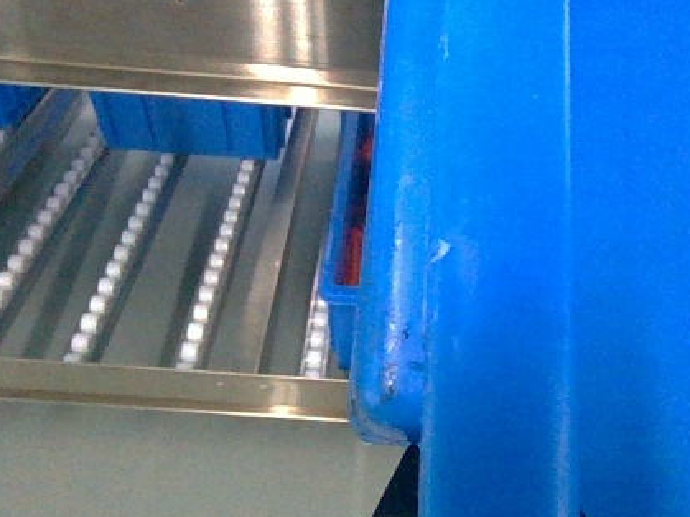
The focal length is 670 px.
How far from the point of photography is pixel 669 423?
8.24 inches

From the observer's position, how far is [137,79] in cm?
55.3

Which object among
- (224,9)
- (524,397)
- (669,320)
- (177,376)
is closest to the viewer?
(524,397)

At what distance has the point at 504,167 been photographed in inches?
2.73

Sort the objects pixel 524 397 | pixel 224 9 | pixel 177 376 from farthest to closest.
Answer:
pixel 177 376
pixel 224 9
pixel 524 397

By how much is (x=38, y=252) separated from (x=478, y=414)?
1156 mm

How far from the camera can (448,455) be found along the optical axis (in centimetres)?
6.2

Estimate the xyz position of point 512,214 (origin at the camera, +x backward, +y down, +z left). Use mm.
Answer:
(-68, -4, -17)

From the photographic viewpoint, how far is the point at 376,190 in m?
0.075

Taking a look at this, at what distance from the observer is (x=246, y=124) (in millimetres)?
1165

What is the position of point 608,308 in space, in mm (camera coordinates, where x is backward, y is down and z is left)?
(-226, 18, -93)

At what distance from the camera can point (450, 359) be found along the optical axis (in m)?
0.065

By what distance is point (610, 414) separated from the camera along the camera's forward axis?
0.689 ft

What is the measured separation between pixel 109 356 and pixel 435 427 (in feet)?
3.451

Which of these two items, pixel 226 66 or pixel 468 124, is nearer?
pixel 468 124

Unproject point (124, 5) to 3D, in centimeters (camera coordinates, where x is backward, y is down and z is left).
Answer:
(-50.9, -17.9, 15.6)

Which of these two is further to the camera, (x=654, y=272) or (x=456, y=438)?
(x=654, y=272)

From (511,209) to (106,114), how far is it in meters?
1.229

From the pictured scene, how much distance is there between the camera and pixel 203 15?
510mm

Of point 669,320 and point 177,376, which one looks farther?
point 177,376

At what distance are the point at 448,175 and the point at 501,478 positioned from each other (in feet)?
0.102
